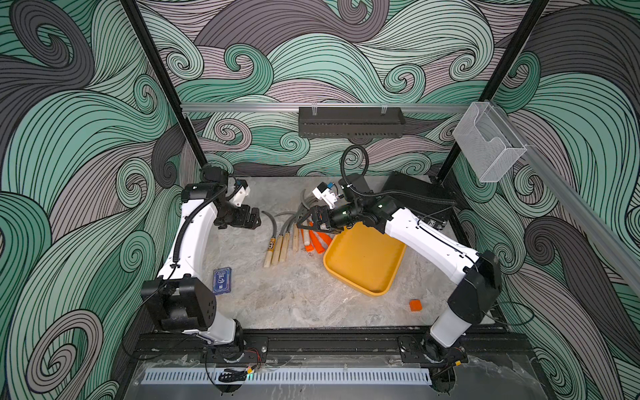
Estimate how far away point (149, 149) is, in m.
0.827
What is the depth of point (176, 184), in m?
0.987
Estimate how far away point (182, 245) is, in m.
0.467
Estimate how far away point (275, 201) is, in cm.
113.9
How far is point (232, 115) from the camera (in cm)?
101.9
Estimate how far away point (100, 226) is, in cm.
64.2
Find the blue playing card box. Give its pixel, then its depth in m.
(222, 276), 0.884 m
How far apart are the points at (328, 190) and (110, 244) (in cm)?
62.9
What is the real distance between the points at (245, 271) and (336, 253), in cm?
35.7
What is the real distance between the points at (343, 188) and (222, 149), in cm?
76.1
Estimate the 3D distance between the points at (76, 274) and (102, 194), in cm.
20.4
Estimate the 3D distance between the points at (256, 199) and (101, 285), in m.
0.622
